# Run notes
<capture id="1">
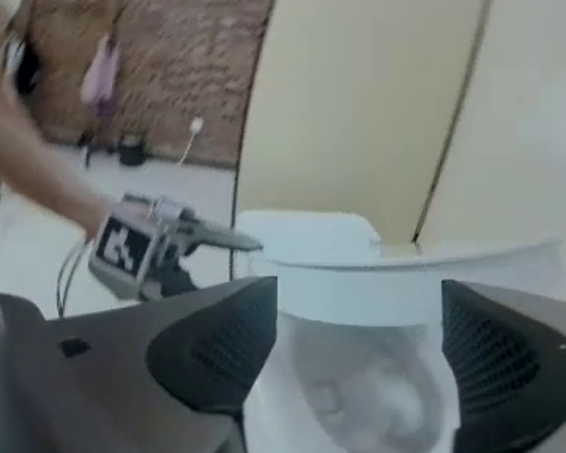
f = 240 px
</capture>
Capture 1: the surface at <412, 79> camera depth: 68.7 cm
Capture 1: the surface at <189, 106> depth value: 200.9 cm
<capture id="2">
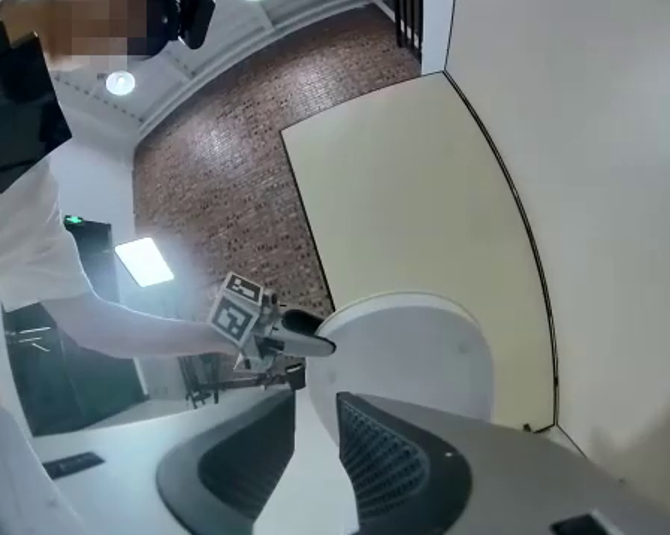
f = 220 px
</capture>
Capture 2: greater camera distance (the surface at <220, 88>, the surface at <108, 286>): the surface at <220, 88>
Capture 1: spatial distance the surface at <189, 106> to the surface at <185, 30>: 66.9 cm
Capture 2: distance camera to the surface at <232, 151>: 290.5 cm
